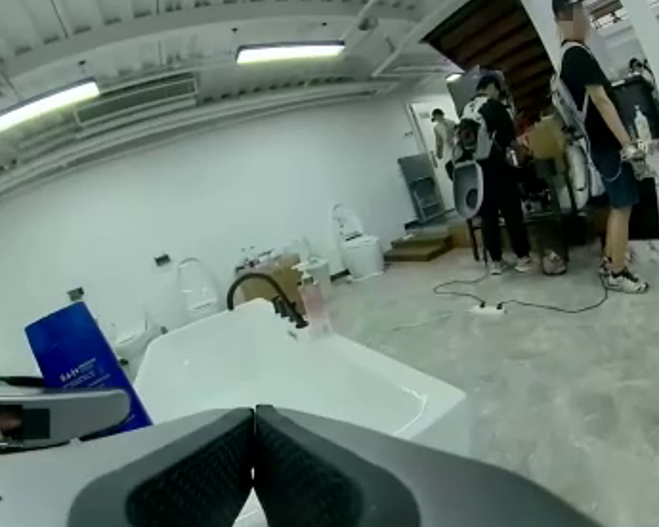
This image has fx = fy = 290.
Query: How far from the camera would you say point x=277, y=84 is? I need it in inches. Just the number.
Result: 138.0
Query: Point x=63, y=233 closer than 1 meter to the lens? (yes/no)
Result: no
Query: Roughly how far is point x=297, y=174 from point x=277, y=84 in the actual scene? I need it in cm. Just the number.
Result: 127.7
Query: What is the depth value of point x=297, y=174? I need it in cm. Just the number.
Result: 374.1
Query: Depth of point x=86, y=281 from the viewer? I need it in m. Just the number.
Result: 2.520
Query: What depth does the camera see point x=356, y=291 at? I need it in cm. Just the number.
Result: 328.3
